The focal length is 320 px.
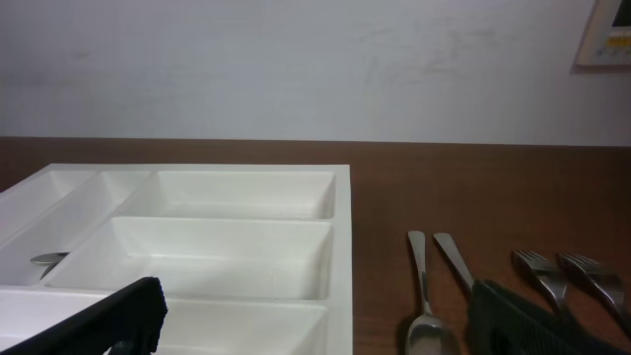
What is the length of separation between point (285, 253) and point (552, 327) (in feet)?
0.951

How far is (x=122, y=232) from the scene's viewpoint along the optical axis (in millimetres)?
349

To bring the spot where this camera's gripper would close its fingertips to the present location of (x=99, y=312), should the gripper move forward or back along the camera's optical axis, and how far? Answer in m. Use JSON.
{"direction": "back", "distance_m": 0.025}

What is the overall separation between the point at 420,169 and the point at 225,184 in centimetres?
30.5

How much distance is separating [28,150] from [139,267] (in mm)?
507

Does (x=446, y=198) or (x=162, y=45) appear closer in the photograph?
(x=446, y=198)

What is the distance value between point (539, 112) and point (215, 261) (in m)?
0.577

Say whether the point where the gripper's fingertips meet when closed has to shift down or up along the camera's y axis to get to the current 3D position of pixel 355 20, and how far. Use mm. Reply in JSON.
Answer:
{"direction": "up", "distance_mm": 289}

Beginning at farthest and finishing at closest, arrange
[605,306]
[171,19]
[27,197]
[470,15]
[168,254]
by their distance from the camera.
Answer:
[171,19], [470,15], [27,197], [168,254], [605,306]

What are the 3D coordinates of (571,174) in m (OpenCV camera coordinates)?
(0.397, -0.003, 0.486)

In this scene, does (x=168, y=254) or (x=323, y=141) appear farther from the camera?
(x=323, y=141)

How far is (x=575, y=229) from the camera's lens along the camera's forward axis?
37.5 centimetres

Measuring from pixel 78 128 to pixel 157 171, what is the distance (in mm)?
408

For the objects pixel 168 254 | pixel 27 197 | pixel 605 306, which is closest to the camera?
pixel 605 306

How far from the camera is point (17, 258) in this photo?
1.054 feet

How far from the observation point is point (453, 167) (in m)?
0.516

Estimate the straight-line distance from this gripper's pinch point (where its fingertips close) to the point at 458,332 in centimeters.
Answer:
22.9

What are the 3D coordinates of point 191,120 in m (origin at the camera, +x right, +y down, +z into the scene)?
(-0.244, -0.112, 0.644)

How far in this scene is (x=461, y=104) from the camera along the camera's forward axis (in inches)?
22.08

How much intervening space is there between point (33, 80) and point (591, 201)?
0.995 m

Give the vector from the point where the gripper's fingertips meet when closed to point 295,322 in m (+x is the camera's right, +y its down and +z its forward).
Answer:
(-0.013, 0.074, 0.142)

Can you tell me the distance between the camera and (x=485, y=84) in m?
0.541

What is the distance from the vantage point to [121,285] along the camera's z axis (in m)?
0.322

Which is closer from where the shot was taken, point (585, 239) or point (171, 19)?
point (585, 239)

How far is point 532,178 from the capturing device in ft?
1.566

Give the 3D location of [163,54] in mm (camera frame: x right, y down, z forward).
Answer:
(-276, -224, 587)

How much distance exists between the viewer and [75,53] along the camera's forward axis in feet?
1.991
